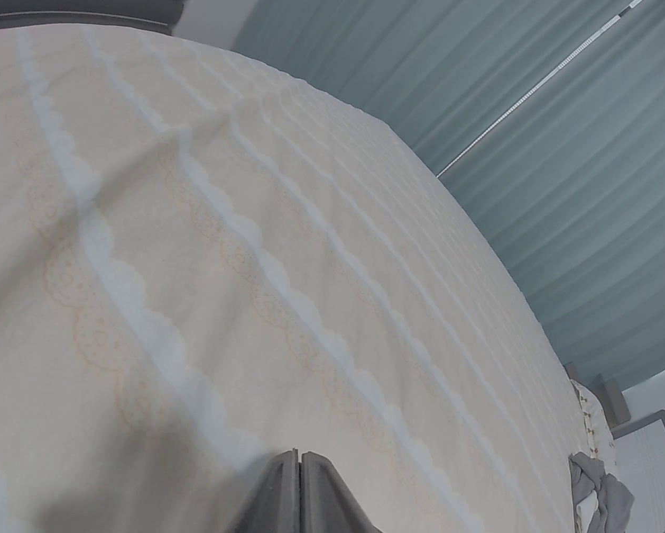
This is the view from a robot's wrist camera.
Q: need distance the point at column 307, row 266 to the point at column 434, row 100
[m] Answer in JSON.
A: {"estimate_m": 1.47}
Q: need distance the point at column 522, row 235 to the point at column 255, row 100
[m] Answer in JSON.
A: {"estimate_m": 1.41}
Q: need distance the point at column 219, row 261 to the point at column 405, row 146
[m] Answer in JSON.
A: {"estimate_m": 1.13}
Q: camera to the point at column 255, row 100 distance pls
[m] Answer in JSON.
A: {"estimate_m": 0.31}
